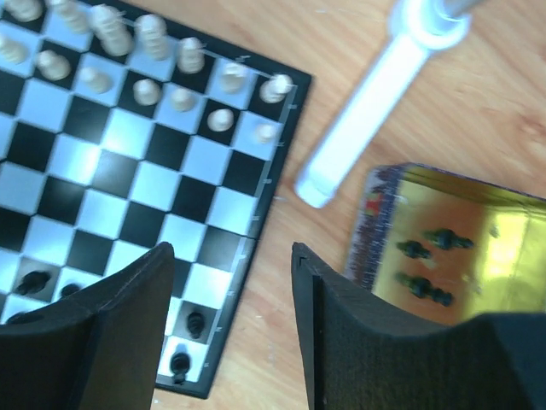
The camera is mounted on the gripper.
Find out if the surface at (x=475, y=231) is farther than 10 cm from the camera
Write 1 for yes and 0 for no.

1

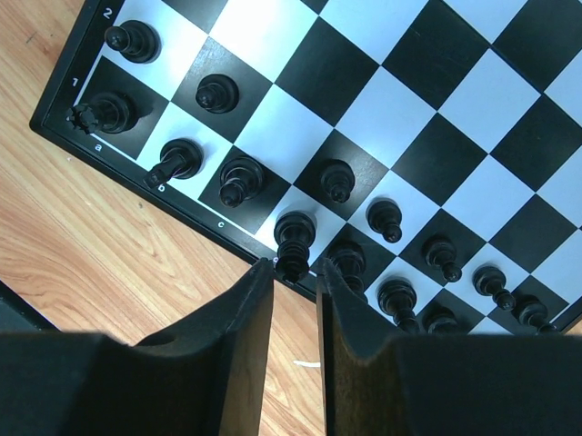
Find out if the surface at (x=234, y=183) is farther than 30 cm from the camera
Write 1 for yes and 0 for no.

0

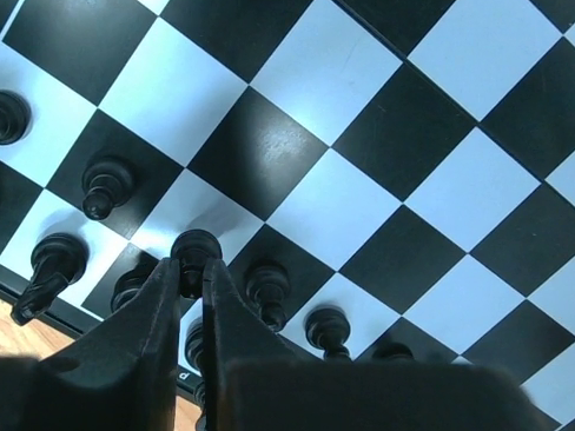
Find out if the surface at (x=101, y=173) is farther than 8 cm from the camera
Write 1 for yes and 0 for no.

1

